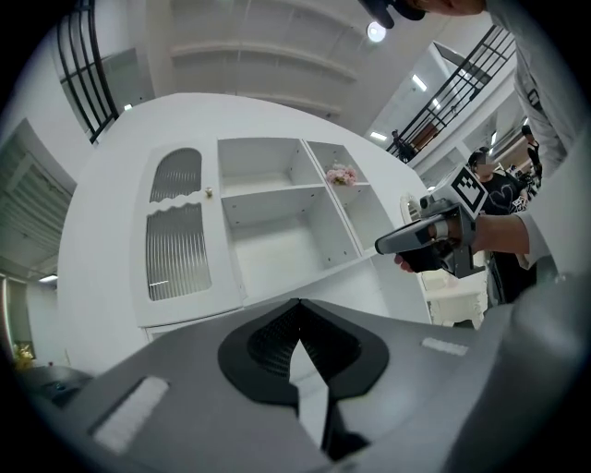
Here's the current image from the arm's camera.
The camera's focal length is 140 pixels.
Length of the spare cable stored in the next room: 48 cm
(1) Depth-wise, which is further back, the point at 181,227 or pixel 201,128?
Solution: Of the point at 181,227 and pixel 201,128, the one farther from the camera is pixel 201,128.
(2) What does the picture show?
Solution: A gripper's jaws point toward a white cabinet with open shelves, while a person on the right holds another gripper-like device.
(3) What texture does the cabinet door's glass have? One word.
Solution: Ribbed
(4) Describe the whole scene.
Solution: A wide fisheye view shows a white cabinet with a ribbed-glass door and mostly empty open shelves, with pink flowers on one of them. A person in a light top reaches in from the right with a hand-held device carrying a black-and-white marker. Other people, black railings and ceiling lights are visible in the background.
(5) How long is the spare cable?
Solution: The spare cable is 48 cm long.
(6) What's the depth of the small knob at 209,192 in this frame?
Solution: The depth of the small knob at 209,192 is 36.3 centimetres.
